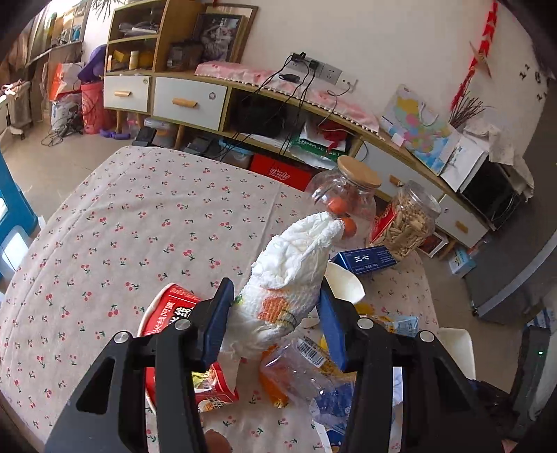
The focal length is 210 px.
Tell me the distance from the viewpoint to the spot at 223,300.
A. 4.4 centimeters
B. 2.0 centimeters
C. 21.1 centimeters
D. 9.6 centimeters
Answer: D
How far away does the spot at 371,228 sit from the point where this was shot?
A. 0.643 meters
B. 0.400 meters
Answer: B
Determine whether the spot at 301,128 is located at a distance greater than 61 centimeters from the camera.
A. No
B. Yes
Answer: B
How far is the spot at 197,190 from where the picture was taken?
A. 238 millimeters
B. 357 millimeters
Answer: B
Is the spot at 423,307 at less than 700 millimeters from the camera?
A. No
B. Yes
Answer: B
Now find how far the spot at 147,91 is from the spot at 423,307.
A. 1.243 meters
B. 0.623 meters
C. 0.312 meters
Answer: A
